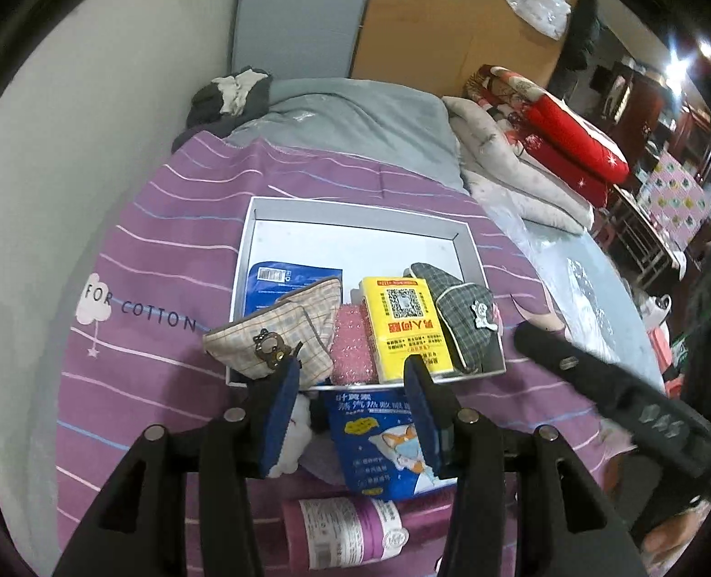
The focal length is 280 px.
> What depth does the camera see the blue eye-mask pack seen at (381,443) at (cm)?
about 16.9 cm
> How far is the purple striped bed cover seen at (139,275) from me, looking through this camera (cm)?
about 21.4 cm
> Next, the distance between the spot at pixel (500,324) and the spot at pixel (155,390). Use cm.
about 31.9 cm
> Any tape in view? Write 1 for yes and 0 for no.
0
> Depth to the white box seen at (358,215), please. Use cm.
about 31.2 cm
